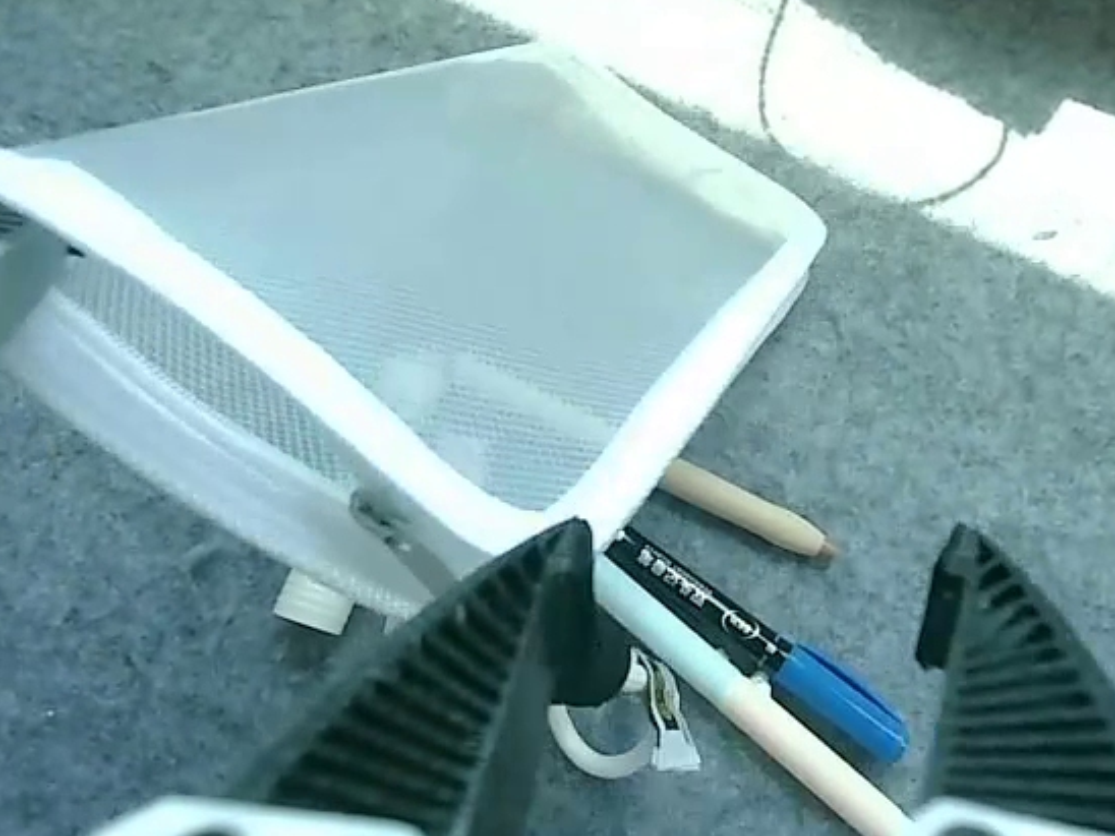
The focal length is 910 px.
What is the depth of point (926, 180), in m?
0.330
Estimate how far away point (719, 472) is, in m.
0.286
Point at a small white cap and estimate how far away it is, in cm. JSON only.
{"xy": [308, 605], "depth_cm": 24.8}
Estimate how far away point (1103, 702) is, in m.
0.089
